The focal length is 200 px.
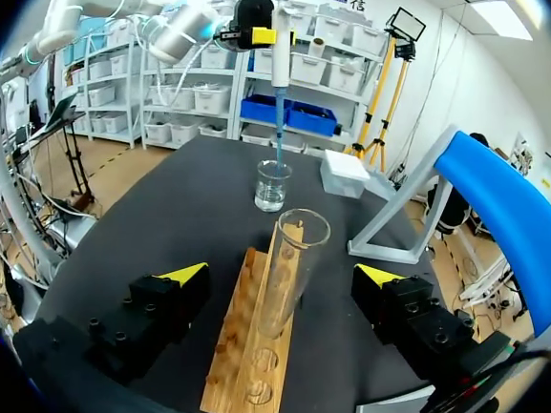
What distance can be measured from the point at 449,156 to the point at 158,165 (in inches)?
23.70

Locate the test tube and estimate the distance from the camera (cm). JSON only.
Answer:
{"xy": [293, 259], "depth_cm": 7.5}

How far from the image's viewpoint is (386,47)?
42.99 inches

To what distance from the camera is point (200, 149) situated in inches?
22.25

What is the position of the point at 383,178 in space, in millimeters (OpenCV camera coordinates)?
(331, -82, 553)

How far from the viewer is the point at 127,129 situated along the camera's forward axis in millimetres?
2155

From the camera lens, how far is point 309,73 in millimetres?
1327

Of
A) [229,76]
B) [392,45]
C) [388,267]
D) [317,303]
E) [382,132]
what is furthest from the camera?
[229,76]

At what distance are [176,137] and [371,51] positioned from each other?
2.106 metres

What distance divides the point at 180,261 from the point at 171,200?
15.0 cm

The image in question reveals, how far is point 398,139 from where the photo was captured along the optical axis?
6.606 feet

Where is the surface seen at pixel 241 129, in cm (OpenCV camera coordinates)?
(-34.7, -76.6, 188.6)

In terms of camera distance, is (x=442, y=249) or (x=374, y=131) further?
(x=374, y=131)

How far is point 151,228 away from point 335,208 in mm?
382

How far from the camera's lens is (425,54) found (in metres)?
1.303

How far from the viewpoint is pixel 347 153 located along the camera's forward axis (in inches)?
65.91

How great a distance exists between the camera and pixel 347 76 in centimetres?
132.0
